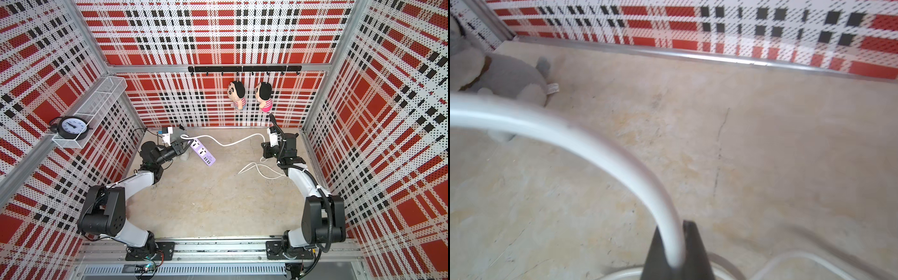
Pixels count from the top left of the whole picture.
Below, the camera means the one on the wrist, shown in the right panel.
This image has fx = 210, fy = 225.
how far away is the spot at pixel (602,267) from the camera in this shot
Answer:
approx. 297 millimeters
Can you tell how far the spot at pixel (767,194) is from the camera?
Answer:
approx. 295 millimeters
Work out how far the spot at pixel (847,192) is from the camera's viewpoint.
Answer:
approx. 277 millimeters
the depth at the spot at pixel (853,19)?
Answer:
approx. 323 millimeters
camera to the spot at pixel (754,91) distance pls
Answer:
approx. 379 millimeters
Does the spot at pixel (459,258) fall at a range of less than 800 millimeters from the camera?
Answer:
yes
How far into the scene is the spot at pixel (813,135), counting from the camera?
Answer:
approx. 319 millimeters
